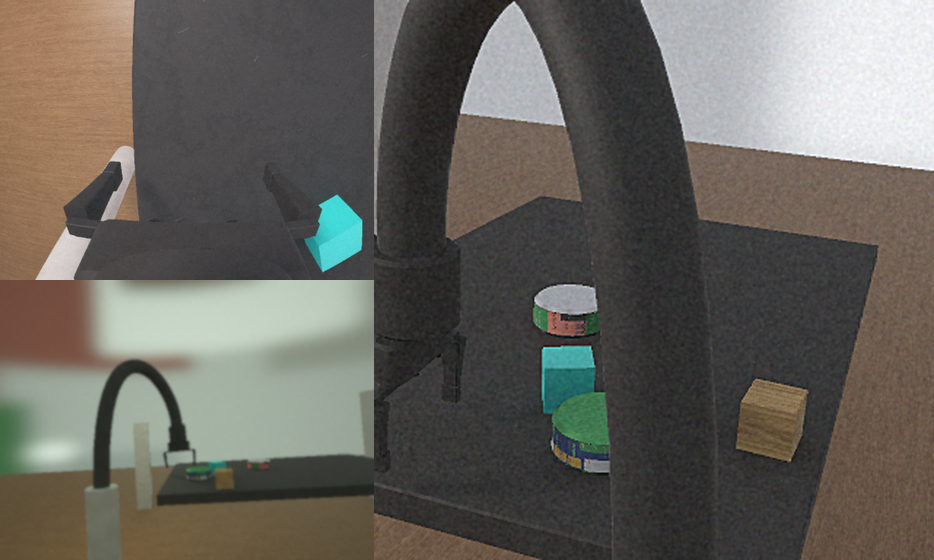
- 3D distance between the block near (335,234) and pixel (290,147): 8.8 cm
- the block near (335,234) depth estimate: 16.4 cm
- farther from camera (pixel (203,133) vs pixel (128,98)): pixel (128,98)
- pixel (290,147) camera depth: 18.3 cm
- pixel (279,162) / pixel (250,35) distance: 10.4 cm
